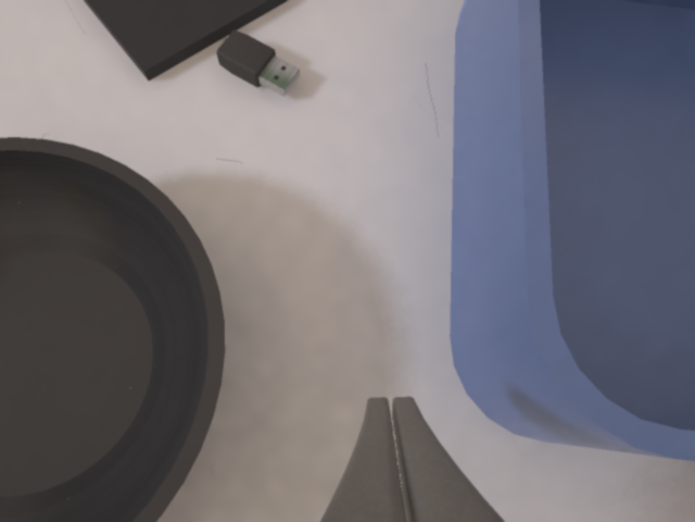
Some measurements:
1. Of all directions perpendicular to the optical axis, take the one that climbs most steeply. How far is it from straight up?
73°
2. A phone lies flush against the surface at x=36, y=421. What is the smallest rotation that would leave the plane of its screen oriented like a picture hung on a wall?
90°
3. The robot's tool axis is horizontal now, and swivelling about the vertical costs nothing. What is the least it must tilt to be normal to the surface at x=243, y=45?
89°
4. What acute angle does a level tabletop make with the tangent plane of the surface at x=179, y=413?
49°
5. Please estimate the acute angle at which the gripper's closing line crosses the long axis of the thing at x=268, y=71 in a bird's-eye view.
31°
